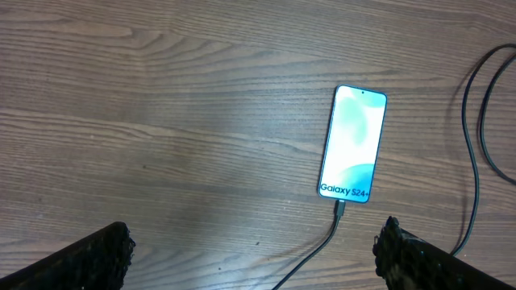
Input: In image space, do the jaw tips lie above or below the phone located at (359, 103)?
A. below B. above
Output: A
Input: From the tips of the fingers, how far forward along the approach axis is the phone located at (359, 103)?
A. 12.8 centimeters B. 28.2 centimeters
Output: B
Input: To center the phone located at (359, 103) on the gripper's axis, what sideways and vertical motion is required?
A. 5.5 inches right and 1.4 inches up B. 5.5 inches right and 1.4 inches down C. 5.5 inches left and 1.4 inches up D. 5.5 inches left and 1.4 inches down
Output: B
